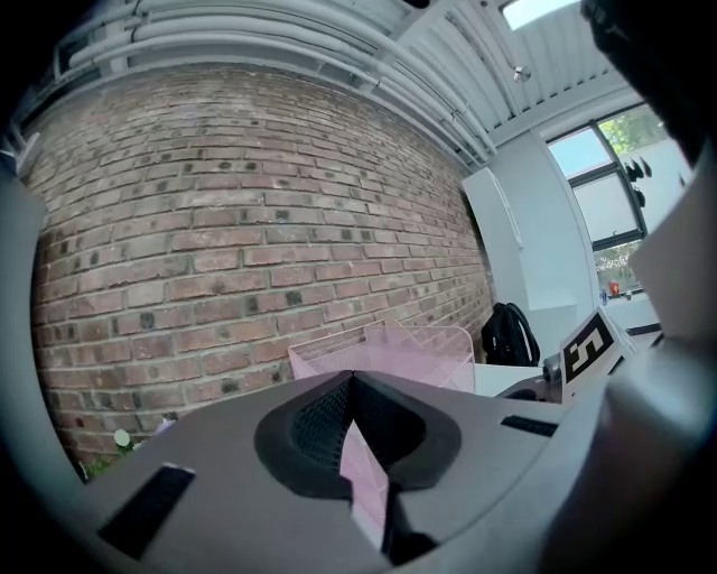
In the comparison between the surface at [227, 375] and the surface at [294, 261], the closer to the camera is the surface at [227, 375].
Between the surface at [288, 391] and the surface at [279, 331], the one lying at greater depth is the surface at [279, 331].
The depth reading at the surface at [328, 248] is 20 inches.
